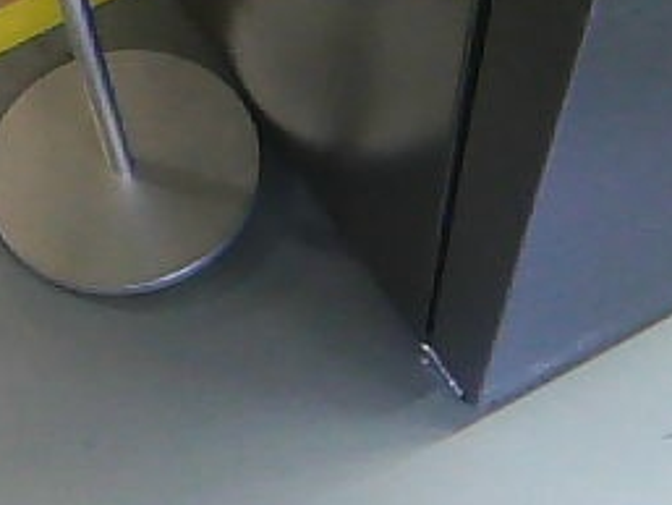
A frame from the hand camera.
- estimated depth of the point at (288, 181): 123cm
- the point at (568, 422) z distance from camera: 113cm
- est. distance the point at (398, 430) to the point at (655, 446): 21cm
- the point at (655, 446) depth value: 112cm
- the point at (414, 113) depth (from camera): 88cm
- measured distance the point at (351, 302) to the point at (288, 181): 14cm
